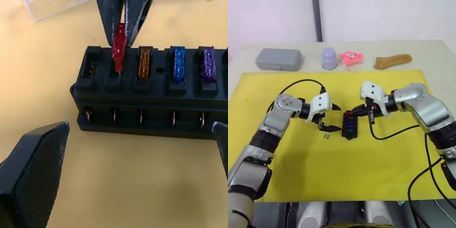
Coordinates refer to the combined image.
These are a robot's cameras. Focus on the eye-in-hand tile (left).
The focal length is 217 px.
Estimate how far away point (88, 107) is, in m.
0.121
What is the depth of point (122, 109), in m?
0.120
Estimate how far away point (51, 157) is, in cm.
7.9
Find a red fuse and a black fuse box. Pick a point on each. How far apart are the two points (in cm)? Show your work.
Red fuse: pixel (118, 46), depth ≈ 10.7 cm
Black fuse box: pixel (164, 99), depth ≈ 11.1 cm
Offset across the image ≈ 3.5 cm
Depth offset = 11.1 − 10.7 = 0.4 cm
Total distance = √(offset across the image² + depth offset²) = √(3.5² + 0.4²) = 3.5 cm
